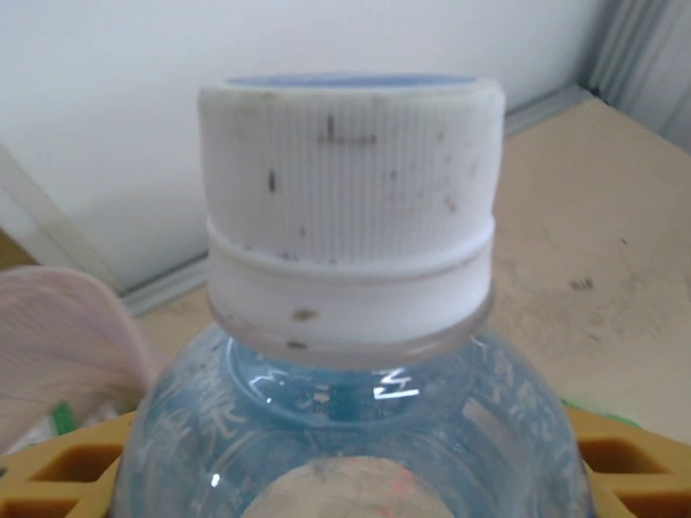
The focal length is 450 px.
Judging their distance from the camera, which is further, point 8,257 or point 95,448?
point 8,257

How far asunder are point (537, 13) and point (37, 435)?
854mm

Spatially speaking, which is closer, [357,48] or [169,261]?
[357,48]

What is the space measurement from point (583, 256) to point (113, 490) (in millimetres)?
644

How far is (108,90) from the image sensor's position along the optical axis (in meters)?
0.473

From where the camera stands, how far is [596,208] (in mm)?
645

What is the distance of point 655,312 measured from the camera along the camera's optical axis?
1.789 ft

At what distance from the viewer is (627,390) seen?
493mm

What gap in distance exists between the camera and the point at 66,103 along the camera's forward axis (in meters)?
0.460

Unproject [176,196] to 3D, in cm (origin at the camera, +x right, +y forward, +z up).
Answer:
(-23.6, 61.4, 8.7)

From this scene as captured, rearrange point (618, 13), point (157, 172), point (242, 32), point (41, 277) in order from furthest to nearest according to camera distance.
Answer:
1. point (618, 13)
2. point (157, 172)
3. point (242, 32)
4. point (41, 277)

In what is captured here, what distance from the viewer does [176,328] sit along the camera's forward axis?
0.578 meters

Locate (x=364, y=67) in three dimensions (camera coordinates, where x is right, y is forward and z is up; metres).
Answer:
(0.026, 0.616, 0.267)

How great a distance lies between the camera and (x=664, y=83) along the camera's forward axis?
2.442ft

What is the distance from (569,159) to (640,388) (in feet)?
1.216

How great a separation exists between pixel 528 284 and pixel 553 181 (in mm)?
199

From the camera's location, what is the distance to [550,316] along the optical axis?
0.551 meters
